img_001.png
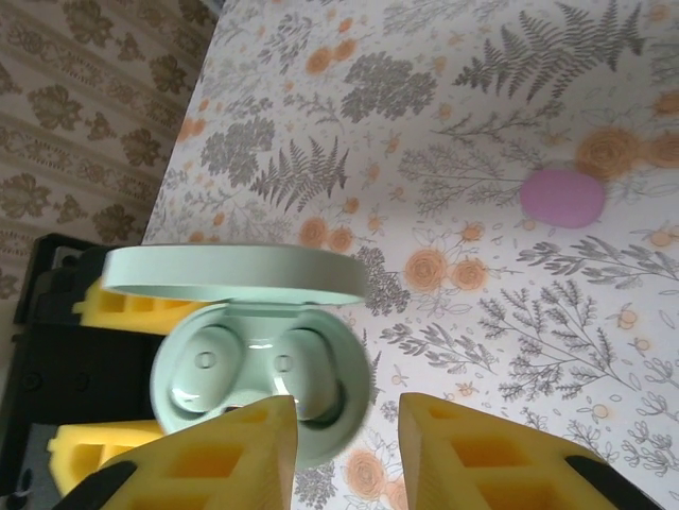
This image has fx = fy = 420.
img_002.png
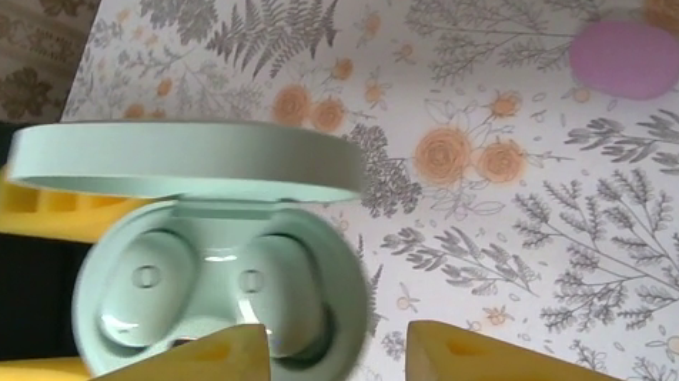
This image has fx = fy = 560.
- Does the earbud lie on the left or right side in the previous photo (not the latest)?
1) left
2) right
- 1
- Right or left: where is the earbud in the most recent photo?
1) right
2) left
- 2
